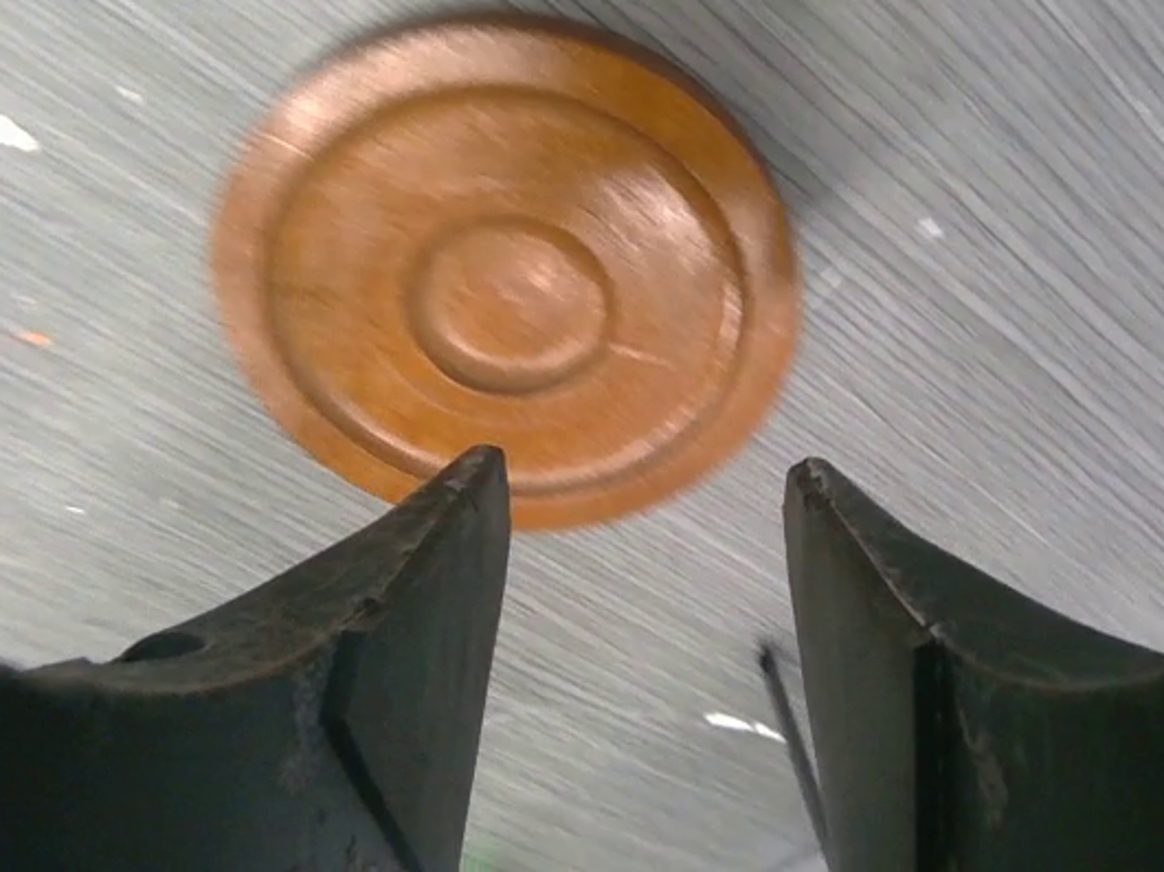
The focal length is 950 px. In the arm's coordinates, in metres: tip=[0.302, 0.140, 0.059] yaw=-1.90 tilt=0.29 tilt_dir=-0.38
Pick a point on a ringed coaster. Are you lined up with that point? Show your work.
Ringed coaster: pixel (508, 262)
Where the gripper would land: (643, 331)
Error right in the image ≈ -0.025 m
Error up in the image ≈ 0.014 m
Image right, in the arm's axes = (cos(yaw), sin(yaw)) = (cos(-1.90), sin(-1.90)) = (-0.323, -0.946)
Image up, in the arm's axes = (-sin(yaw), cos(yaw)) = (0.946, -0.323)
Move = error right × image right + error up × image up = -0.025 × (-0.323, -0.946) + 0.014 × (0.946, -0.323) = (0.021, 0.019) m
Target = tip + move = (0.302, 0.140) + (0.021, 0.019) = (0.323, 0.159) m
Distance to move = √(0.021² + 0.019²) = 0.028 m
Lined up (within 0.02 m)? 0.028 ≥ 0.02, so no
